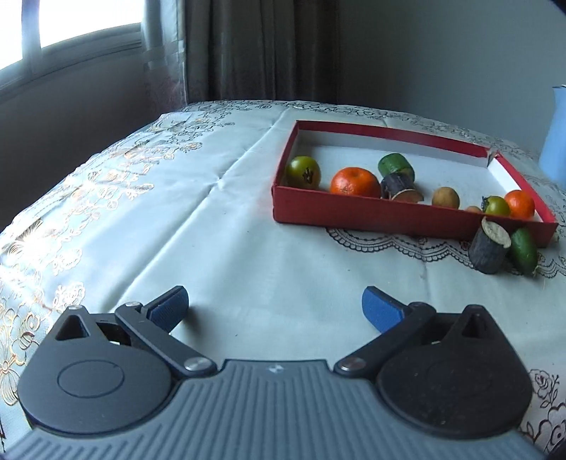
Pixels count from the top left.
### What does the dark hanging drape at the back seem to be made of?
fabric

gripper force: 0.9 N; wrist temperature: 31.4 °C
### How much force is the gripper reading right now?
0.9 N

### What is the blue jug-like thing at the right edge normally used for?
holding and pouring liquids

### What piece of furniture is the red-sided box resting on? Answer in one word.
table

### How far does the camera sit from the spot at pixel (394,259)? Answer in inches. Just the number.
7.3

